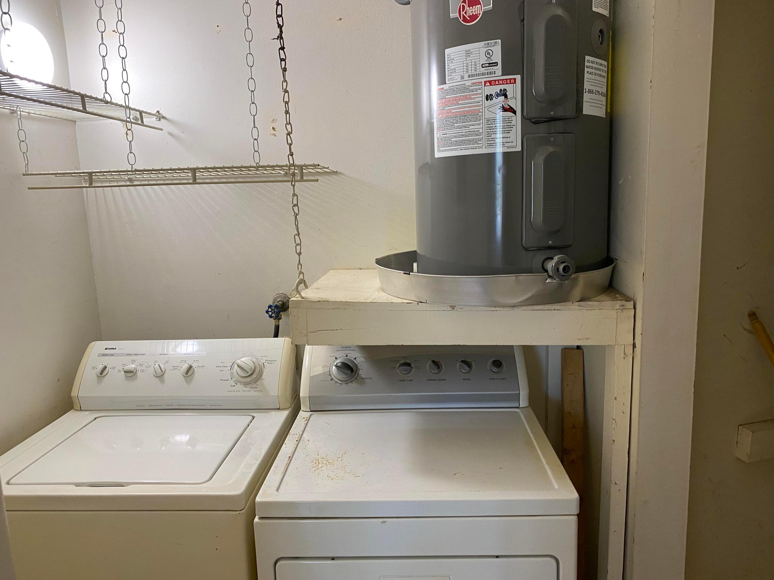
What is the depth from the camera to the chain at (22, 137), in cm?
164.6
